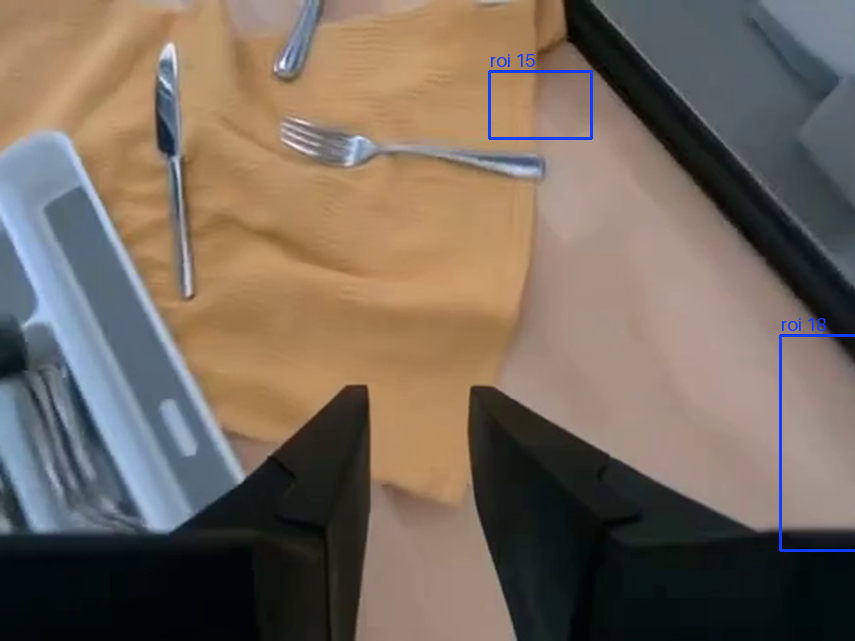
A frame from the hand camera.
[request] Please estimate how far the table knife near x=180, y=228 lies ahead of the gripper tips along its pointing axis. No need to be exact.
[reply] For the fingertips to be even with the table knife near x=180, y=228, the arm must advance 325 mm.
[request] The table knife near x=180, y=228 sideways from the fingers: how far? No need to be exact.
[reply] Lining my fingers up with the table knife near x=180, y=228 takes a sideways move of 146 mm left.
